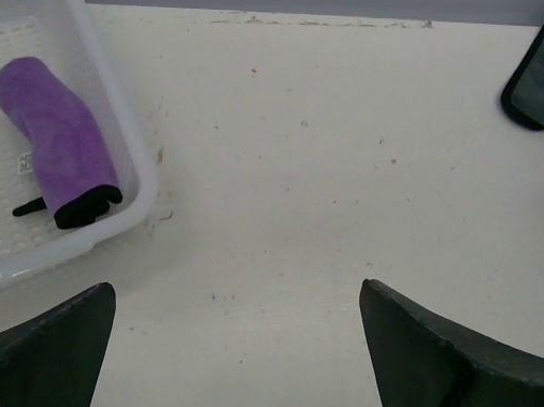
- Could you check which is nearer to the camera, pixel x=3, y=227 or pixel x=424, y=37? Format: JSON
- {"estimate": "pixel x=3, y=227"}
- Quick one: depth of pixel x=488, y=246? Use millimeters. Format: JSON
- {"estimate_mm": 454}
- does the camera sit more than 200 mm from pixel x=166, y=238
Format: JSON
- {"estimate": true}
